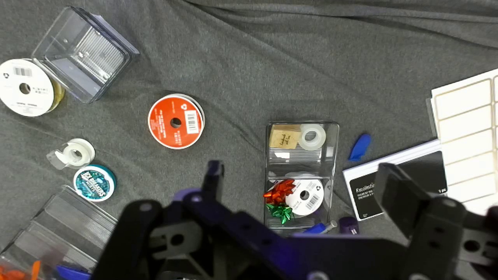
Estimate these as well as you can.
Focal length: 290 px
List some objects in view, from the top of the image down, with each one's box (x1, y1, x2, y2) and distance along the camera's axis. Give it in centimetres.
clear plastic container: [32, 6, 139, 103], 49.4 cm
clear plastic container: [264, 121, 339, 235], 57.6 cm
white tape roll: [298, 124, 326, 150], 55.2 cm
tan sticky note pad: [269, 124, 301, 149], 53.7 cm
blue plastic cap: [348, 133, 371, 161], 56.6 cm
clear tape dispenser: [46, 138, 95, 170], 56.0 cm
black and white package: [343, 139, 447, 220], 57.7 cm
white tape roll: [62, 142, 91, 166], 56.1 cm
blue round mint tin: [74, 164, 116, 202], 56.2 cm
red gift bow: [263, 180, 295, 205], 54.4 cm
clear plastic container: [0, 186, 116, 280], 62.0 cm
green gift bow: [266, 204, 295, 224], 55.2 cm

